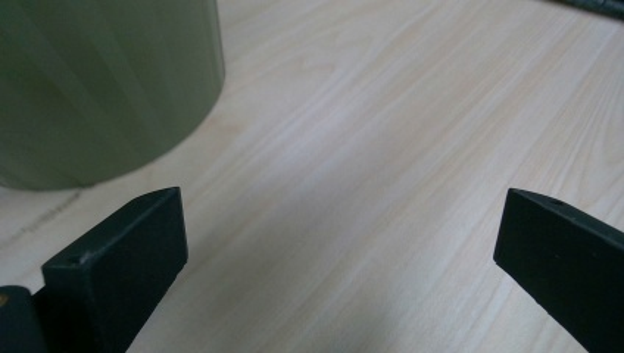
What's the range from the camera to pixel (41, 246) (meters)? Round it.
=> Estimated at 0.15 m.
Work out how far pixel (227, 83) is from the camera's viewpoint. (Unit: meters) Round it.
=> 0.21 m, roughly.
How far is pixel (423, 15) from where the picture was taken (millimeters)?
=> Somewhere near 249 mm.
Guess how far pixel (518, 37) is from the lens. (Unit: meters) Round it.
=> That's 0.24 m.
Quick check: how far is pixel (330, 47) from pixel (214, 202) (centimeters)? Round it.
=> Somewhere around 14 cm.
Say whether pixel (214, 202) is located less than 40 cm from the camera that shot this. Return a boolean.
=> true
